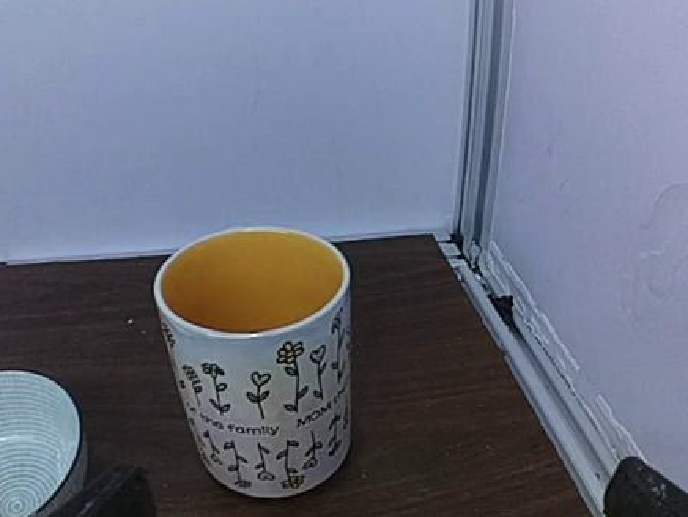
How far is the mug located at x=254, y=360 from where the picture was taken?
Around 207 millimeters
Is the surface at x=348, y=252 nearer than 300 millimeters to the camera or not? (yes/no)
No
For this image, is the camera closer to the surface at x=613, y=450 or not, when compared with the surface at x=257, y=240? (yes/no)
No
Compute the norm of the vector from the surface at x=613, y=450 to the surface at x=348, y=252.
Around 280 millimeters
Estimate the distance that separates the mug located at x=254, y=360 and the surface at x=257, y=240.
Around 81 millimeters
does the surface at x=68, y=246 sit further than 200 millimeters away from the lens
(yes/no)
Yes
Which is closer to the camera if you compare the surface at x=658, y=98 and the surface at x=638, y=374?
The surface at x=658, y=98
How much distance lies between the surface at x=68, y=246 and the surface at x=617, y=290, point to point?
Around 489 millimeters
